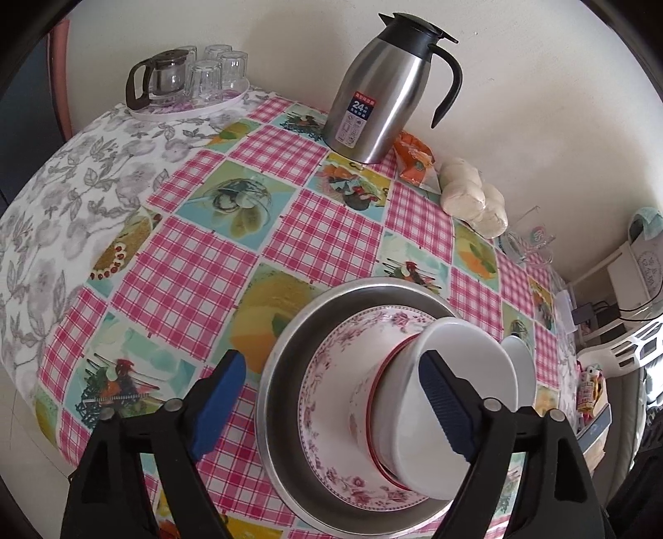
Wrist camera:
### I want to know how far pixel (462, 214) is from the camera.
0.402 m or so.

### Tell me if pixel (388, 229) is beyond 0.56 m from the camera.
no

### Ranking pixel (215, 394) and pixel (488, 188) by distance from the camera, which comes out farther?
Looks like pixel (488, 188).

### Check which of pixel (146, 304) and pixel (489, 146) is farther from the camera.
That would be pixel (489, 146).

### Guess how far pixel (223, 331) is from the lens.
0.218 m or so.

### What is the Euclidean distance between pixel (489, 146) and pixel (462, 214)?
Just about 0.210 m.

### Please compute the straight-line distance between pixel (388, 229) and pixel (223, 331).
It comes to 0.249 m.

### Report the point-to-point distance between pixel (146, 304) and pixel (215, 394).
roughly 0.186 m

